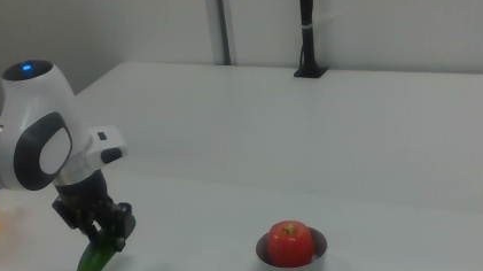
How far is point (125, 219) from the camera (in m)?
1.091
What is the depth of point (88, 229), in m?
1.159
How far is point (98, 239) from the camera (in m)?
1.186
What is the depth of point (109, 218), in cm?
112.5
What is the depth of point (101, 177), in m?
1.065
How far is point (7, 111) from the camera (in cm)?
90.2
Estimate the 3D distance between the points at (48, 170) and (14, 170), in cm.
4.7
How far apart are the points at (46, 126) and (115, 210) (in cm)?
22.1
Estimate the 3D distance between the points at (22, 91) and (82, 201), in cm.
21.1
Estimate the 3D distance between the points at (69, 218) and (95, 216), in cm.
7.2
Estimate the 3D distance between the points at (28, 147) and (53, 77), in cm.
10.9
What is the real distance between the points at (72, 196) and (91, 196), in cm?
2.7
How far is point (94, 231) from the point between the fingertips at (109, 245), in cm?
3.4
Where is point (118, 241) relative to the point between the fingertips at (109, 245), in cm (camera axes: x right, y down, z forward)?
2.0, -0.7, -3.3
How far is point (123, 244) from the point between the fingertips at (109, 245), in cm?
4.1
